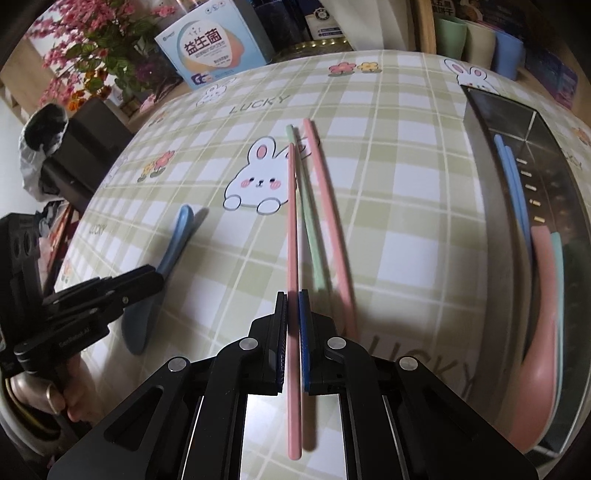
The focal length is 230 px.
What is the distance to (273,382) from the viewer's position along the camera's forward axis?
0.065 metres

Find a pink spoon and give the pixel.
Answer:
(543, 295)

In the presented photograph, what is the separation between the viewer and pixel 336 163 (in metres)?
0.173

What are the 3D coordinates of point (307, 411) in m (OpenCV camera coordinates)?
(0.009, 0.093, 0.103)

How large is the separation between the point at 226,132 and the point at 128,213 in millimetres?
178

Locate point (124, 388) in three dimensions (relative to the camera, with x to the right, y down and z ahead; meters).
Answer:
(-0.163, 0.140, 0.144)

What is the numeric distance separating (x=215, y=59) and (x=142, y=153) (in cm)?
31.6

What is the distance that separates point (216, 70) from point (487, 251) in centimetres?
66.0

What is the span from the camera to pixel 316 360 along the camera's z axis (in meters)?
0.075

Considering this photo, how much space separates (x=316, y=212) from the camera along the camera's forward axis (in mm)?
159

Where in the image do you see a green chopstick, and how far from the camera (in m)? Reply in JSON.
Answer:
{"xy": [311, 228], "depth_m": 0.154}

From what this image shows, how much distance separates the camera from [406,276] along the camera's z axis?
120mm

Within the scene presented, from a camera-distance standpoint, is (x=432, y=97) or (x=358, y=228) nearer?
(x=358, y=228)

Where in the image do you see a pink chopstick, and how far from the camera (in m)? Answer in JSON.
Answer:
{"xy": [292, 221], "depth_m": 0.154}

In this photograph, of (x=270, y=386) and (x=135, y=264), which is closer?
(x=270, y=386)

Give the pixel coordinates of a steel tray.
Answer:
[500,184]

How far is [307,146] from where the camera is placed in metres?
0.193

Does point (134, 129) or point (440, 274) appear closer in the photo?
point (440, 274)

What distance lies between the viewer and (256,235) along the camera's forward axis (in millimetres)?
167

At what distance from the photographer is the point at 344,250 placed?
140mm

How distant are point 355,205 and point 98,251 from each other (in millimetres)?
361
